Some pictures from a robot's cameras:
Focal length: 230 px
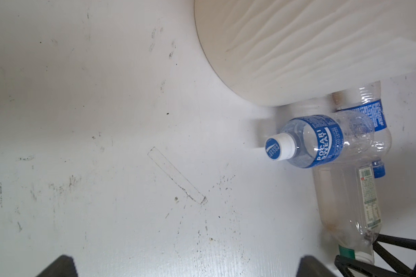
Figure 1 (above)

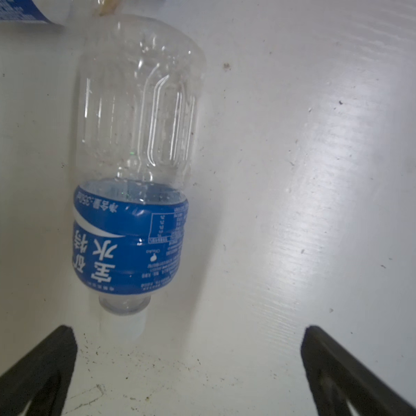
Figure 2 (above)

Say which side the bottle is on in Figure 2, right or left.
left
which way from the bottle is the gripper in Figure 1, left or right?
left
